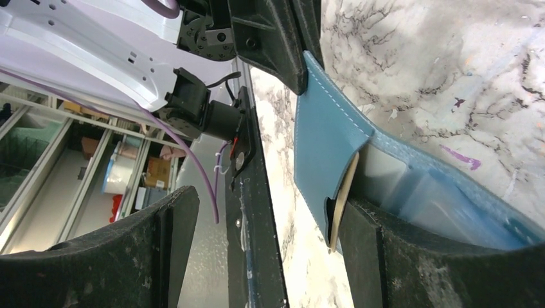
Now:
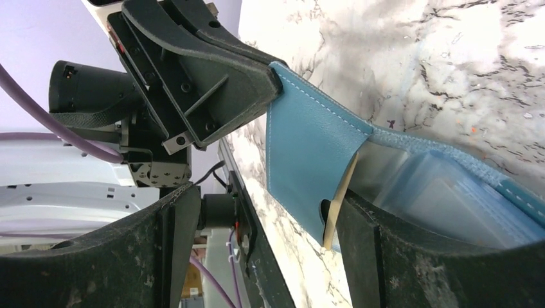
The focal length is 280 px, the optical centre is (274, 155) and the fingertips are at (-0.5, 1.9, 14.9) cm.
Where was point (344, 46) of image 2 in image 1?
[440, 1]
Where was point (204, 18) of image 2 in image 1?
out of view
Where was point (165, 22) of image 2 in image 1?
out of view
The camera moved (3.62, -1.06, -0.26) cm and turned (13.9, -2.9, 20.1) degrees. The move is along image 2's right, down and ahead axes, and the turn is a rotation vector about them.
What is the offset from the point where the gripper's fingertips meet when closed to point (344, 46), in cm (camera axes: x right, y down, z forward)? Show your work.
Same point in image 1: (440, 1)
Lens distortion: small
Without the rotation = (440, 1) rotated by (-13.9, 2.9, -20.1) degrees = (392, 33)
Parallax in x = 392 - 344 = 48 px
Pixels from centre = 392 - 274 = 118 px
Depth = (focal length * move right - pixels from centre * move ahead) / parallax = (280 * 3.62 - 118 * (-0.26)) / 48 = (1013.6 - (-30.68)) / 48 = 1044.28 / 48 = 21.8 cm
Right of the camera = (x - centre x) * depth / focal length = (344 - 274) * 21.8 / 280 = 5.5 cm
Down from the camera = (y - centre y) * depth / focal length = (46 - 155) * 21.8 / 280 = -8.5 cm
From the fingertips = (right, down, depth) - fingertips = (5.5, -8.5, 21.8) - (-0.5, 1.9, 14.9) = (6.0, -10.4, 6.9) cm
Between the fingers? no
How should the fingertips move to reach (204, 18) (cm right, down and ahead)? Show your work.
Same point in image 1: out of view, so can't triangulate
Estimated depth ~ 17.8 cm
Right of the camera = (x - centre x) * depth / focal length = (204 - 274) * 17.8 / 280 = -4.5 cm
Down from the camera = (y - centre y) * depth / focal length = (18 - 155) * 17.8 / 280 = -8.7 cm
From the fingertips = (right, down, depth) - fingertips = (-4.5, -8.7, 17.8) - (-0.5, 1.9, 14.9) = (-4.0, -10.6, 2.9) cm
Between the fingers? no
